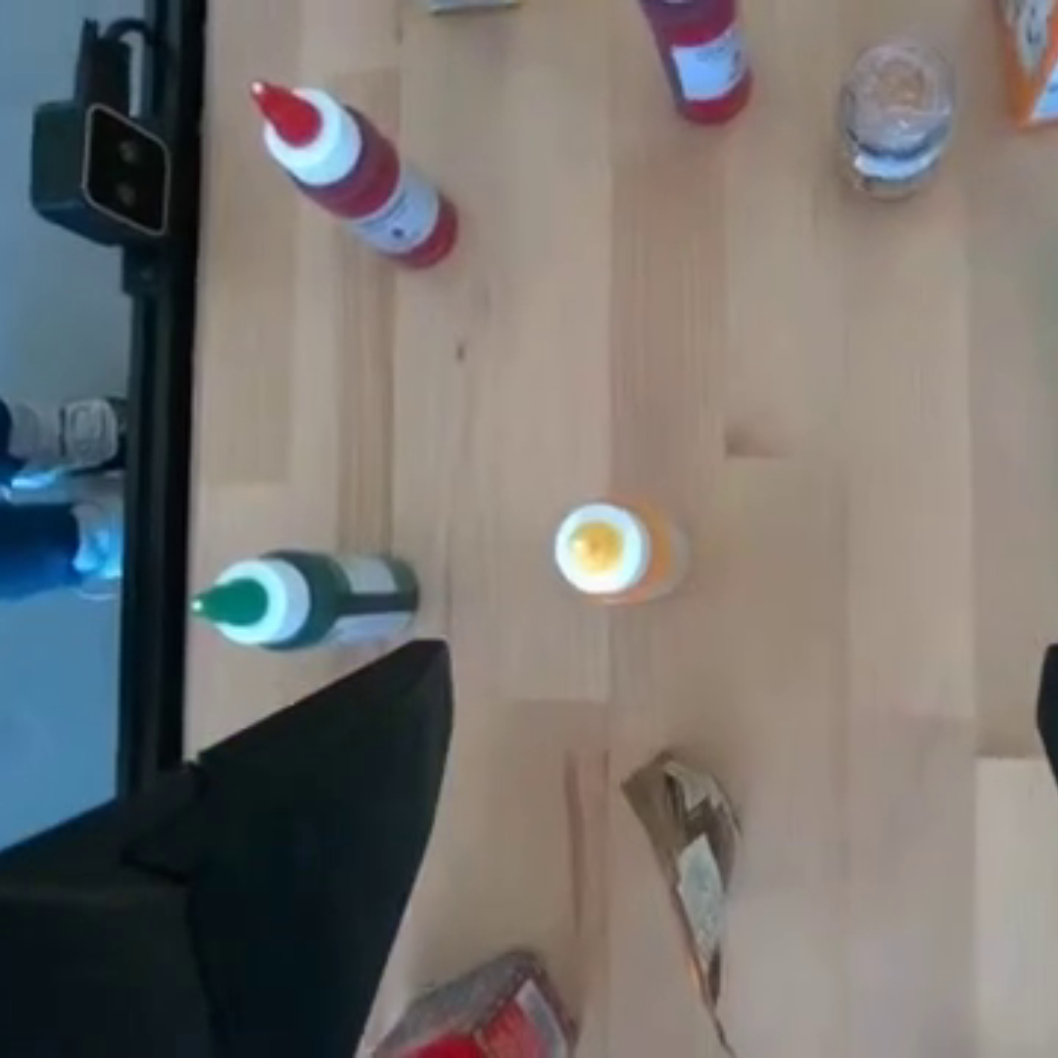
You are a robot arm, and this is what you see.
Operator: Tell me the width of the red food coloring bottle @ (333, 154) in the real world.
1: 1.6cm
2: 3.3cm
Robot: 2
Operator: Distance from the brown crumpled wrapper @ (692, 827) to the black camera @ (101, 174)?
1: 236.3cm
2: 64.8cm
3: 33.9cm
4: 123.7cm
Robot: 3
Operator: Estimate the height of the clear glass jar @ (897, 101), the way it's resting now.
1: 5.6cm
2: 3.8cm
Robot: 1
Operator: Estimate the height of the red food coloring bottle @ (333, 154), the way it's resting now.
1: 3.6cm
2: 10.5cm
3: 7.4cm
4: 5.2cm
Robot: 2
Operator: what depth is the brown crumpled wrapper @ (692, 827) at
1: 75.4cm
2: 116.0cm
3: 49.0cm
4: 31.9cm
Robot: 4
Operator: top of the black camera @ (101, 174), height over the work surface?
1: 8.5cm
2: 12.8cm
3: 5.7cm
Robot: 3
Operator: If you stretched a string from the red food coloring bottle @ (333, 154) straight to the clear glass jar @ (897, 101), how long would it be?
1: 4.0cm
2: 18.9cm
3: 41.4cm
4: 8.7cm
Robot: 2
